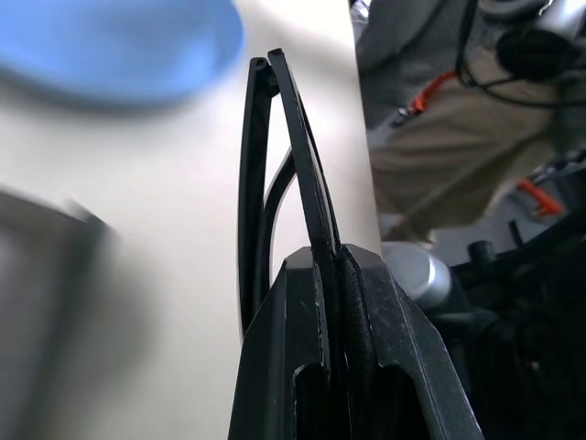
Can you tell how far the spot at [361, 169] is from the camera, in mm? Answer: 308
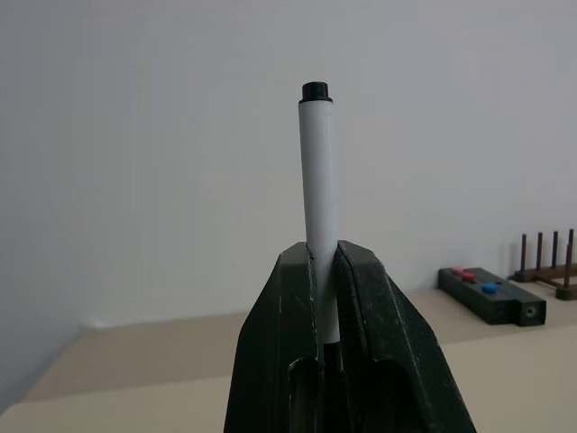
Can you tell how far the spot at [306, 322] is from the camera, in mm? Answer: 65
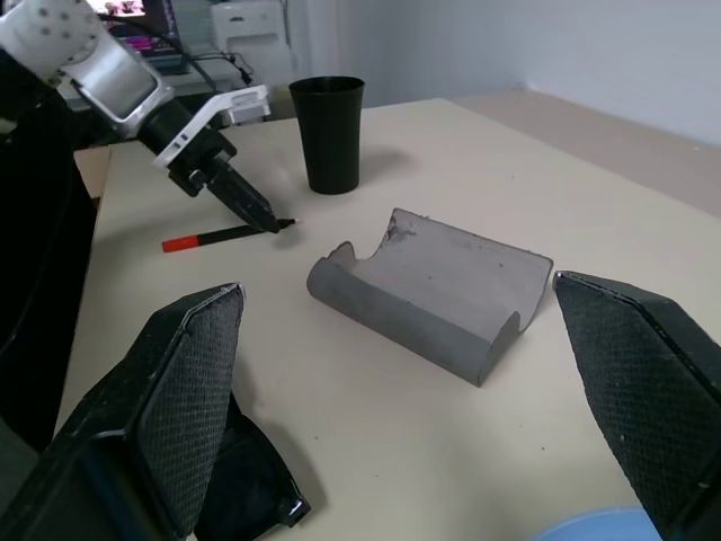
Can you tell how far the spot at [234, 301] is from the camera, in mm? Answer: 96
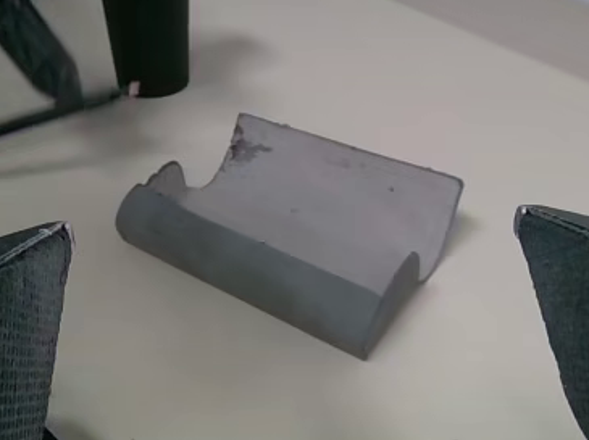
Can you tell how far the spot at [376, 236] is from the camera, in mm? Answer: 351
